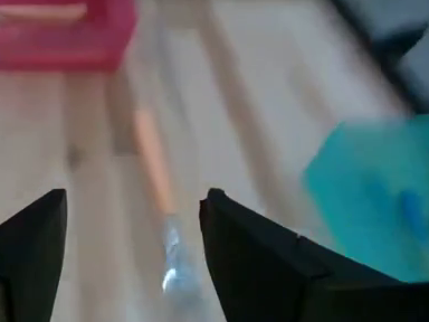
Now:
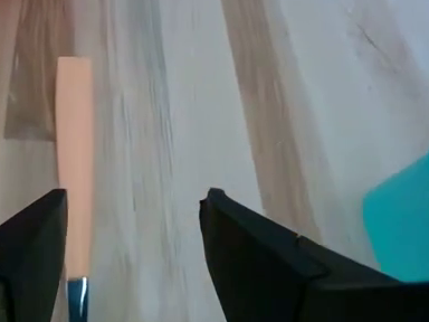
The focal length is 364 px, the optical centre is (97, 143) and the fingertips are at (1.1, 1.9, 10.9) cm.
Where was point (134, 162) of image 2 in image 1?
[182, 162]
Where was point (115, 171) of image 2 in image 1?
[173, 168]
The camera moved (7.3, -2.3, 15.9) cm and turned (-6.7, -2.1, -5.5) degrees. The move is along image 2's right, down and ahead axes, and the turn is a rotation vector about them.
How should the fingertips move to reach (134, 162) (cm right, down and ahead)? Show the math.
In image 1: (182, 162)
Lens distortion: small
With the camera's turn undone = (182, 162) rotated by (6.7, 2.1, 5.5) degrees = (196, 128)
Disparity in x = 196 − 134 = 62 px
Pixels from centre = 196 − 97 = 99 px
Depth = (focal length × move right − pixels from centre × move ahead) ÷ disparity = (364 × 7.3 − 99 × 15.9) ÷ 62 = (2657.2 − 1574.1) ÷ 62 = 1083.1 ÷ 62 = 17.5 cm
Right of the camera = (x − centre x) × depth ÷ focal length = (134 − 97) × 17.5 ÷ 364 = 1.8 cm
Down from the camera = (y − centre y) × depth ÷ focal length = (162 − 143) × 17.5 ÷ 364 = 0.9 cm
From the fingertips = (right, down, depth) − fingertips = (1.8, 0.9, 17.5) − (1.1, 1.9, 10.9) = (0.7, -1.0, 6.6) cm
If I closed now, would that point be between the fingertips? no
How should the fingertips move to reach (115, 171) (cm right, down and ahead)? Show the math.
In image 1: (173, 168)
Lens distortion: small
With the camera's turn undone = (173, 168) rotated by (6.7, 2.1, 5.5) degrees = (186, 133)
Disparity in x = 186 − 115 = 71 px
Pixels from centre = 186 − 97 = 89 px
Depth = (focal length × move right − pixels from centre × move ahead) ÷ disparity = (364 × 7.3 − 89 × 15.9) ÷ 71 = (2657.2 − 1415.1) ÷ 71 = 1242.1 ÷ 71 = 17.5 cm
Right of the camera = (x − centre x) × depth ÷ focal length = (115 − 97) × 17.5 ÷ 364 = 0.9 cm
Down from the camera = (y − centre y) × depth ÷ focal length = (171 − 143) × 17.5 ÷ 364 = 1.3 cm
From the fingertips = (right, down, depth) − fingertips = (0.9, 1.3, 17.5) − (1.1, 1.9, 10.9) = (-0.2, -0.6, 6.6) cm
If I closed now, would that point be between the fingertips? no
